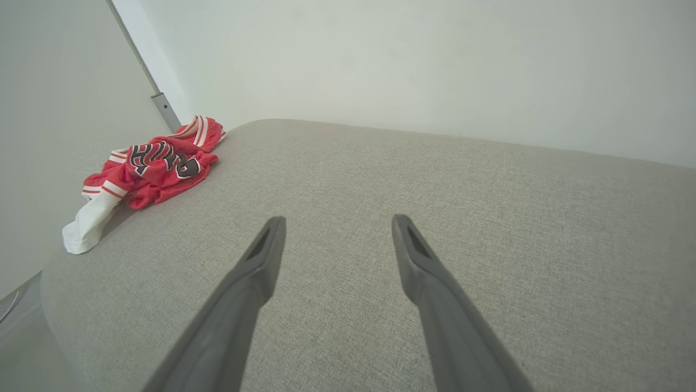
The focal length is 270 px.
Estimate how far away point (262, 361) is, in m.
0.194
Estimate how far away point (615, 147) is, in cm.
41.8
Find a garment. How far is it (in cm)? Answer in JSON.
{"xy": [150, 170], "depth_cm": 35.8}
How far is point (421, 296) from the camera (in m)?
0.081
